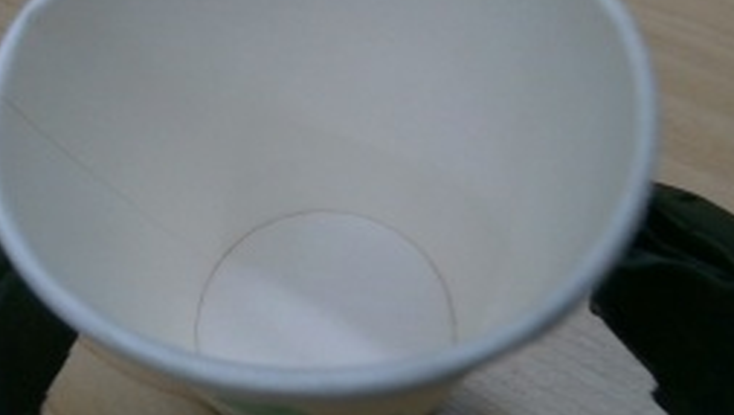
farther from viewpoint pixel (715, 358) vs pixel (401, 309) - Pixel (401, 309)
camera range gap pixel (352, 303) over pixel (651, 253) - 1.9 in
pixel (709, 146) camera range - 6.5 in
